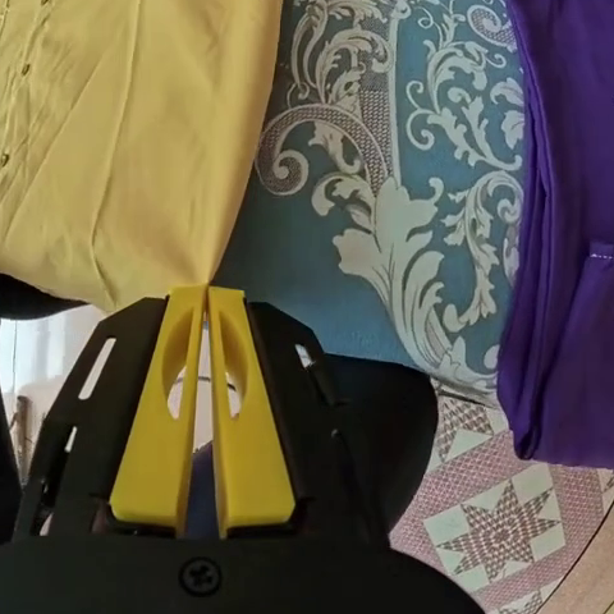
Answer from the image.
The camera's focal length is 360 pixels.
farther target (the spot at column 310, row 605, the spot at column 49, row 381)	The spot at column 49, row 381.
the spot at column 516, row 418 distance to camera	25cm.
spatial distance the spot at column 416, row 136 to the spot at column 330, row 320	15cm.
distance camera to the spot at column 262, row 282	27cm.
